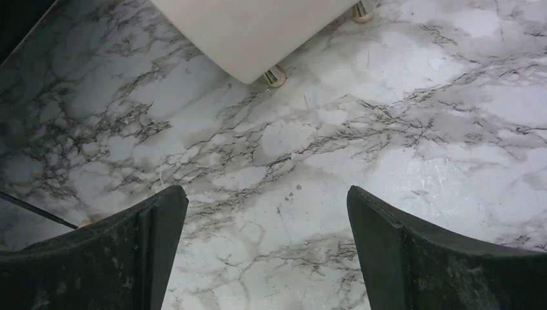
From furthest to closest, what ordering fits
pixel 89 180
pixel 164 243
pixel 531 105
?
pixel 89 180
pixel 531 105
pixel 164 243

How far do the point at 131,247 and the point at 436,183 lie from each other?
26.9cm

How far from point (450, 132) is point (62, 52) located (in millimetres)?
657

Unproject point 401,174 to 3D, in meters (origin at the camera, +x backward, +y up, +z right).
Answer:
(-0.281, -0.018, 0.127)

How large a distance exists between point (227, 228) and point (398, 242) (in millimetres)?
279

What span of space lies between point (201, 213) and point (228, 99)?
15.3 cm

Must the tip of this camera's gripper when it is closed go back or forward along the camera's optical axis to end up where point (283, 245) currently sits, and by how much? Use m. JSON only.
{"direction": "forward", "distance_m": 0.163}

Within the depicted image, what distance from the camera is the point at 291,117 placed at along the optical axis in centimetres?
33.5

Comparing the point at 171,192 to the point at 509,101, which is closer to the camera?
the point at 171,192

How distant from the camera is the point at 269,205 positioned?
32.6cm

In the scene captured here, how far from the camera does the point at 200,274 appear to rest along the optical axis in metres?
0.342

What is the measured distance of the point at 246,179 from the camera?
1.123ft

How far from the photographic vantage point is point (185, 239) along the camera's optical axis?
0.359 meters

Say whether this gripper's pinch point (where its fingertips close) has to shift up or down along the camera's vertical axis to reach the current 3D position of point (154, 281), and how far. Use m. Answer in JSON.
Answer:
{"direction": "down", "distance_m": 0.031}

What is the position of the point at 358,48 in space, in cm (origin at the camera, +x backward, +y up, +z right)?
(-32.0, 12.4, 9.6)

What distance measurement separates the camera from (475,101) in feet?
0.883

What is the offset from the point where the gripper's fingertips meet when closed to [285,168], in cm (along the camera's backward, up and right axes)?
(-17.8, 0.5, 1.7)

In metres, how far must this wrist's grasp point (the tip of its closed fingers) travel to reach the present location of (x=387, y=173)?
0.183

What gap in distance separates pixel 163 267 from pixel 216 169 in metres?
0.244

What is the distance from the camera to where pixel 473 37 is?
0.279 meters

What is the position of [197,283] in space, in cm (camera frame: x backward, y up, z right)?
(-34.2, -15.6, -9.5)

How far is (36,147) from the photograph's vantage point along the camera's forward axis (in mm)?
507

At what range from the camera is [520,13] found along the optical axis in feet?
0.882

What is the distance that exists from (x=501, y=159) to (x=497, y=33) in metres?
0.127

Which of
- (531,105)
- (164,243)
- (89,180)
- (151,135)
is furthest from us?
(89,180)

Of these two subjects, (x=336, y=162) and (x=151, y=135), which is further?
(x=151, y=135)

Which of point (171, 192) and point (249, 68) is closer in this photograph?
point (171, 192)
